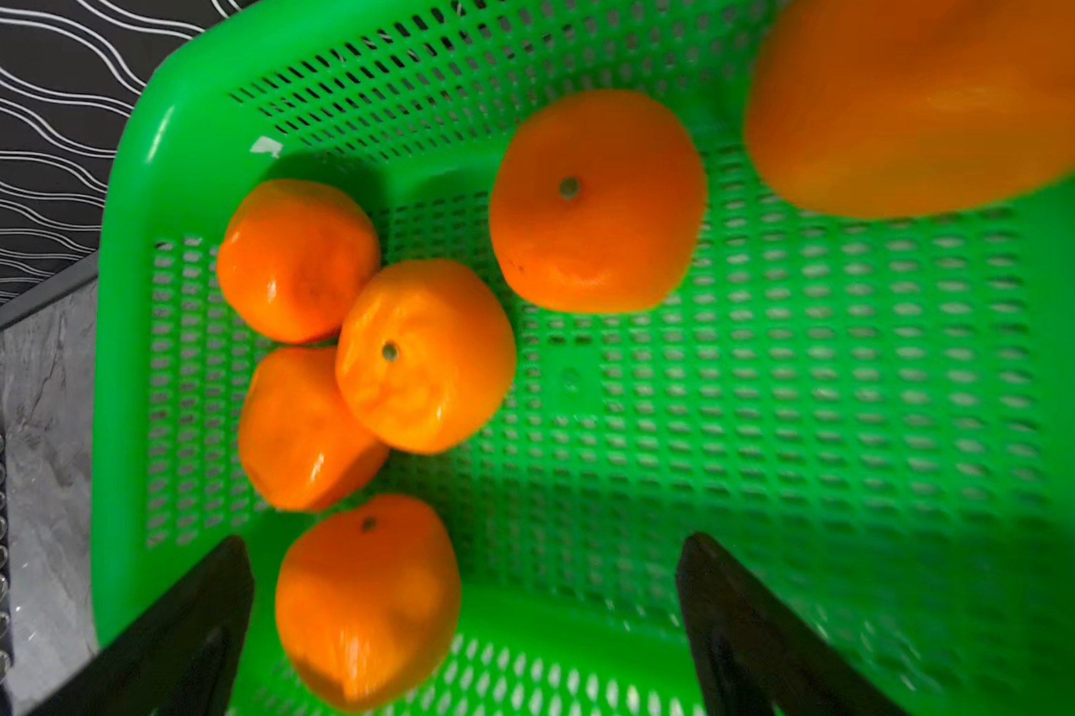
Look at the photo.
(1) Assuming the orange at pixel <599, 186> stays put, should the green basket at pixel <886, 397> be carried down or up in the picture to reach it?
Solution: Up
(2) which direction does the green basket at pixel <886, 397> need to be dragged to reach the orange at pixel <599, 186>, right or left?
Solution: Left
(3) Please say whether the orange at pixel <599, 186> is narrow enough for gripper fingers that open to 6 inches. Answer yes or no.
Solution: Yes
